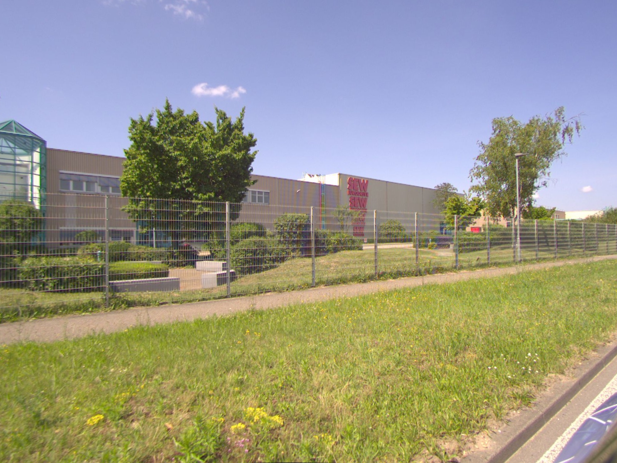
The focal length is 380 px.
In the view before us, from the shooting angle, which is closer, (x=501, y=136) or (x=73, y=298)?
(x=73, y=298)

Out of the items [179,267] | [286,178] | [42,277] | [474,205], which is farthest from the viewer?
[286,178]

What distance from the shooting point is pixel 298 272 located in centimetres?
1170

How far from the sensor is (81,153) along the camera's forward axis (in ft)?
126

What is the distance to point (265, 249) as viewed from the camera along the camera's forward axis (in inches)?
572

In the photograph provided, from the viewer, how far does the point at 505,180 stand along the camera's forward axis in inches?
1015

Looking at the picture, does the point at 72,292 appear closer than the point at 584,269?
Yes

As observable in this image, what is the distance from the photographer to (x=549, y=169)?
21.6m

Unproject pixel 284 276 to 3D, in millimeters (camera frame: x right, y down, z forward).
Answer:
(-744, 1281, 11310)

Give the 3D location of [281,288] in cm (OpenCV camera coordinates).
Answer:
(-68, 134, 946)

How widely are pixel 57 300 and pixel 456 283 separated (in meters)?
7.79

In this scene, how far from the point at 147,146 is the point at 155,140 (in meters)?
0.46

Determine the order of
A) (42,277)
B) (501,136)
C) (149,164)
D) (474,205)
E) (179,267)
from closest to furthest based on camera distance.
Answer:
(42,277)
(149,164)
(179,267)
(501,136)
(474,205)

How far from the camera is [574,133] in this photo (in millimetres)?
23037

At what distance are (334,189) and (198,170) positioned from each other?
4951cm

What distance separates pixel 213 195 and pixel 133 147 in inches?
215

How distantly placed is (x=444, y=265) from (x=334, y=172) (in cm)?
5565

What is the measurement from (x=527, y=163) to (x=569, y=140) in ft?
10.9

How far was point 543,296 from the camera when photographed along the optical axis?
26.8ft

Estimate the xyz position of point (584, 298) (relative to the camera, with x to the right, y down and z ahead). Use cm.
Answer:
(561, 131, 806)

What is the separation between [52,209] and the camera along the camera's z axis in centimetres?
3640

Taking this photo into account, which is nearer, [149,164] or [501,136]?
[149,164]

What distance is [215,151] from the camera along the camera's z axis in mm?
18532
